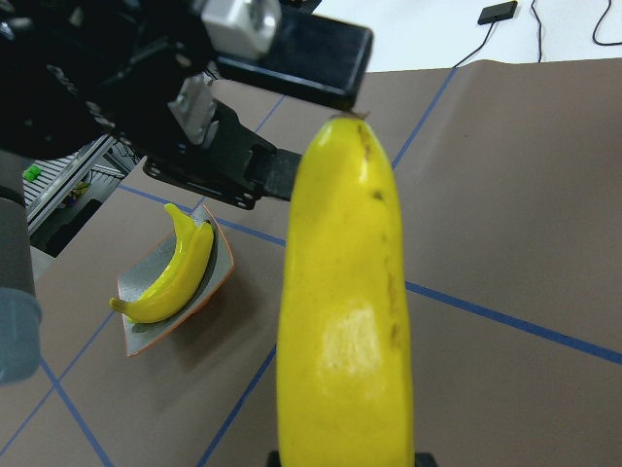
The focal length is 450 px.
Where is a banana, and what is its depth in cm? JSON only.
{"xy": [344, 379], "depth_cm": 13.1}
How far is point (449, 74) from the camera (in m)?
0.753
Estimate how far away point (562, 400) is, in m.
0.395
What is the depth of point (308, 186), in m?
0.159
